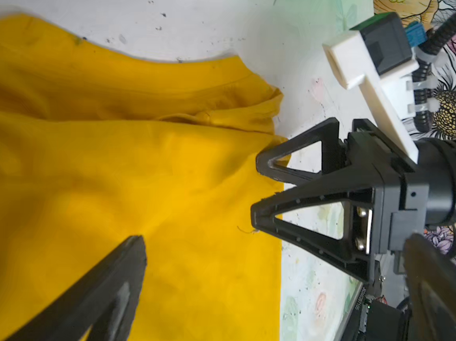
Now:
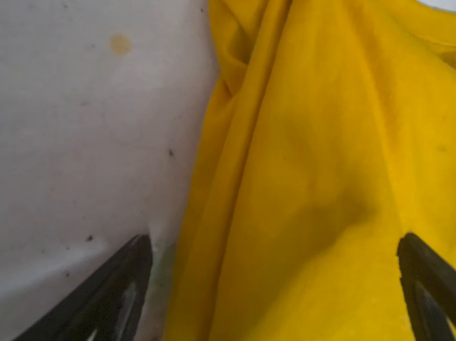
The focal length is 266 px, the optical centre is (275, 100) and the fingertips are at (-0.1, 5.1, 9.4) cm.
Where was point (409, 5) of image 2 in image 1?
[138, 68]
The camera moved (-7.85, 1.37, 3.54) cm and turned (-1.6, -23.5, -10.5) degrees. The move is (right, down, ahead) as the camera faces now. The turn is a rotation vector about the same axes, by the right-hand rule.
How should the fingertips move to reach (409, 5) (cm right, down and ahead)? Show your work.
In image 1: (138, 68)
Lens distortion: small
Corrected for the turn = (138, 68) rotated by (1.6, 23.5, 10.5) degrees = (264, 52)
Parallax in x = 264 - 409 = -145 px
Pixels from centre = 264 - 275 = -11 px
Depth = (focal length * move right - pixels from centre * move ahead) / parallax = (266 * (-7.85) - (-11) * 3.54) / (-145) = (-2088.1 - (-38.94)) / (-145) = -2049.16 / (-145) = 14.1 cm
Right of the camera ≈ 7.1 cm
Down from the camera ≈ -4.7 cm
From the fingertips = (right, down, depth) - fingertips = (7.1, -4.7, 14.1) - (-0.1, 5.1, 9.4) = (7.2, -9.8, 4.7) cm
Between the fingers? no
